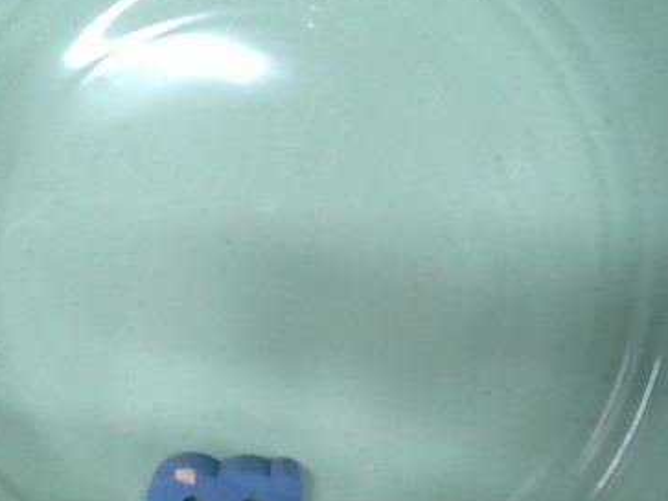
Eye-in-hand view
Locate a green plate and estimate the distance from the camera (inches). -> (256,199), 6.2 inches
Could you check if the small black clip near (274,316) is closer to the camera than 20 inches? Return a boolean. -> can't see any small black clip
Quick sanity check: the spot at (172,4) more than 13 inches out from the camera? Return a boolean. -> false
